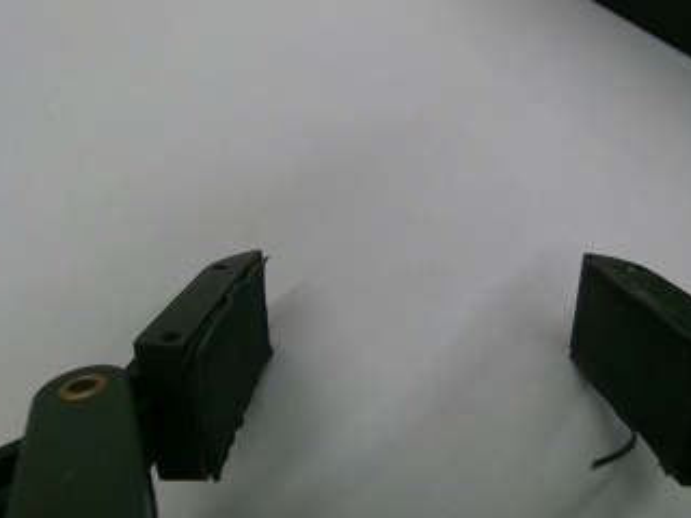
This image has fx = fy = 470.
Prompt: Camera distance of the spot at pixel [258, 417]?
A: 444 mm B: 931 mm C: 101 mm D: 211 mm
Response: C

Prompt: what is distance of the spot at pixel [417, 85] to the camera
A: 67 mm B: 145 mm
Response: B

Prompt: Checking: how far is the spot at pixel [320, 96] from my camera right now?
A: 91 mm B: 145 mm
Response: B

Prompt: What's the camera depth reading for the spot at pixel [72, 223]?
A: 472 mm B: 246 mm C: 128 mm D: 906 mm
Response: C

